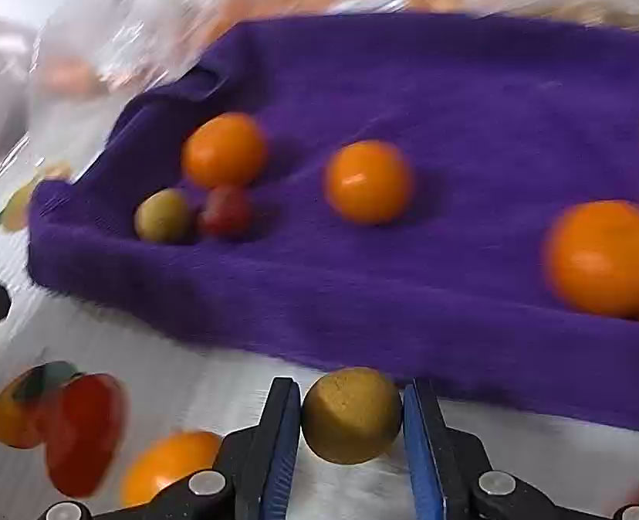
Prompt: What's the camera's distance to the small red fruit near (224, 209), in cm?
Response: ~19.3 centimeters.

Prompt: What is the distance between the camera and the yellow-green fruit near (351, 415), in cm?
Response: ~11.1 centimeters.

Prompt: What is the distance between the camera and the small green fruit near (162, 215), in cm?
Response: ~19.9 centimeters.

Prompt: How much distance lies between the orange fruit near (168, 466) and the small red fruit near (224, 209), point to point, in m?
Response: ~0.106 meters.

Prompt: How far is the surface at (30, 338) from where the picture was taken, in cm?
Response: ~20.3 centimeters.

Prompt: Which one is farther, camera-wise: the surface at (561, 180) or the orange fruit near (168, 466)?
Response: The surface at (561, 180).

